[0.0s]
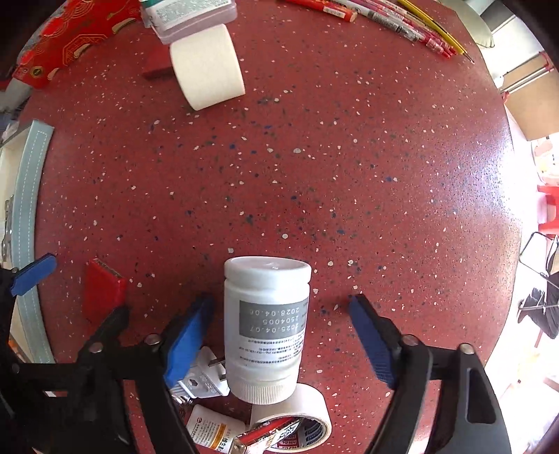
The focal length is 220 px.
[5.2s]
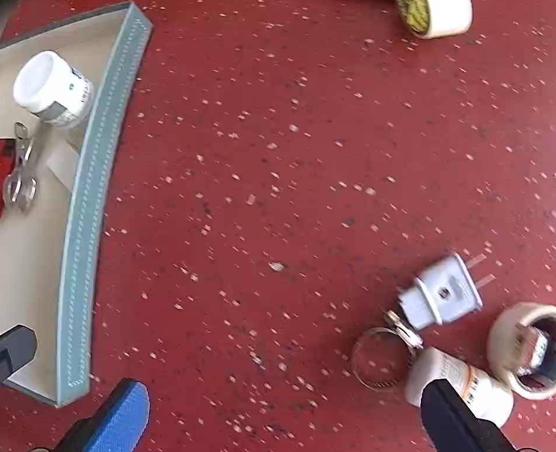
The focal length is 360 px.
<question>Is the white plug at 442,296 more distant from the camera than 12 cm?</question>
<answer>yes</answer>
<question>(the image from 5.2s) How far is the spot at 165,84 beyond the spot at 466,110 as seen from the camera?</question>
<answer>approx. 3.5 cm</answer>
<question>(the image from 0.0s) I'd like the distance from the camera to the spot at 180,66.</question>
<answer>approx. 6.8 cm</answer>
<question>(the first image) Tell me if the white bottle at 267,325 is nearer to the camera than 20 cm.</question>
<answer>yes</answer>
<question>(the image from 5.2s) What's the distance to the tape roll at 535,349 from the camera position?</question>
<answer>approx. 14.0 cm</answer>
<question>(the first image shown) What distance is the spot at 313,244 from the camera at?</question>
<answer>approx. 11.8 cm</answer>
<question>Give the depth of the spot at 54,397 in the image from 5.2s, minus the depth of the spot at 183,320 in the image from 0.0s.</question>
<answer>10.2 cm</answer>
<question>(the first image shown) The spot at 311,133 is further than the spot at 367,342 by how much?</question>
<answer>approx. 2.5 cm</answer>
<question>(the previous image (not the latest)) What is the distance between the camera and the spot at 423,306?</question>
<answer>approx. 12.1 cm</answer>
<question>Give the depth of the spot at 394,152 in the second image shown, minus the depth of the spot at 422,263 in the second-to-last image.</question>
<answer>8.7 cm</answer>
